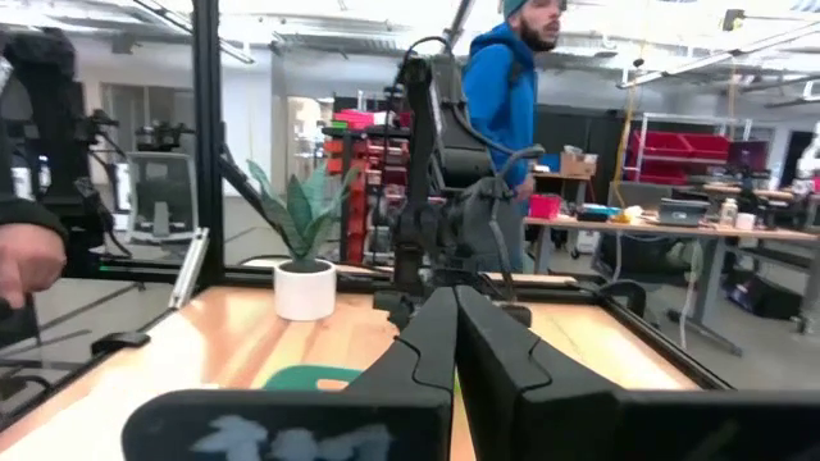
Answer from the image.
From this photo, how wide is the white pot at x=303, y=288? Answer: Approximately 3.6 in
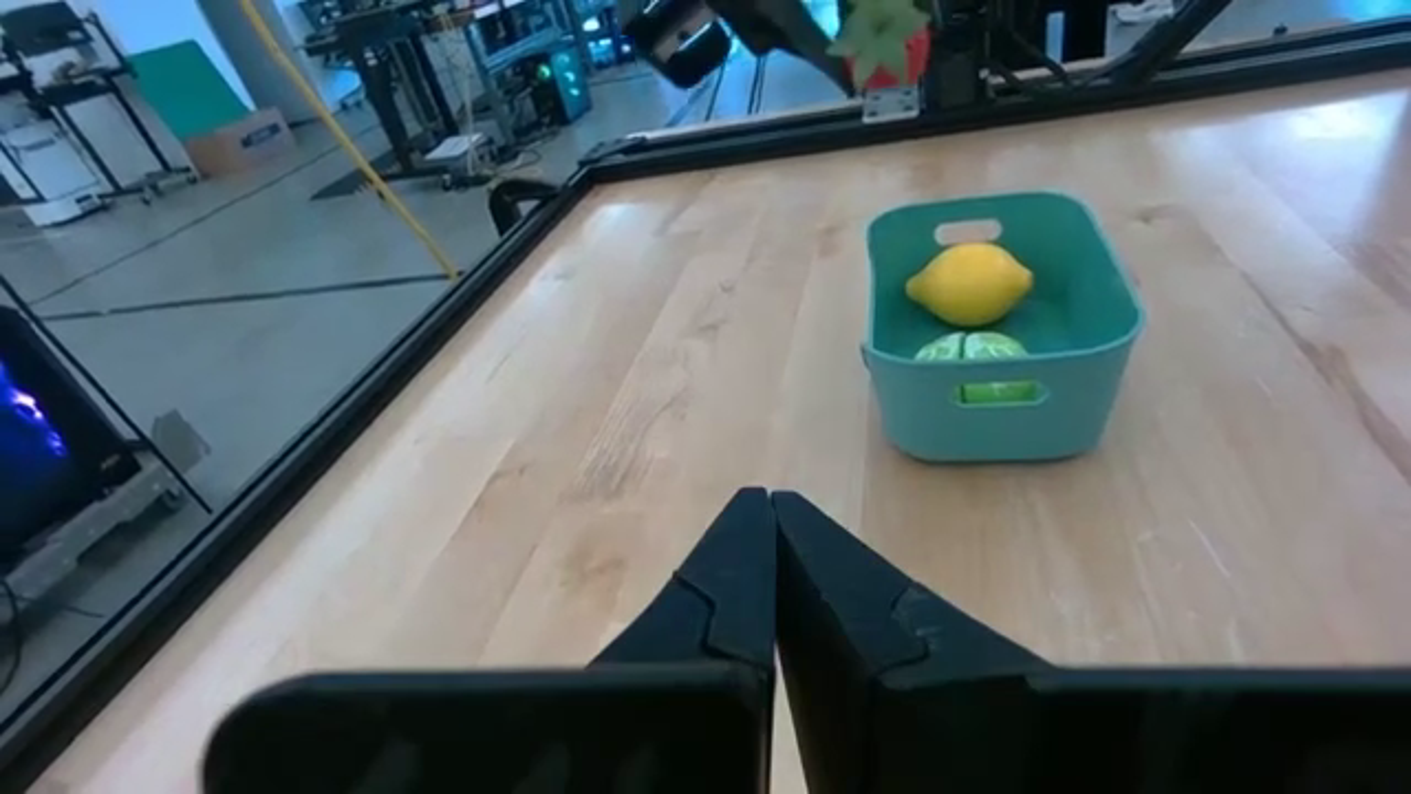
From this photo, how wide is the yellow lemon at x=973, y=283? Answer: Approximately 1.7 in
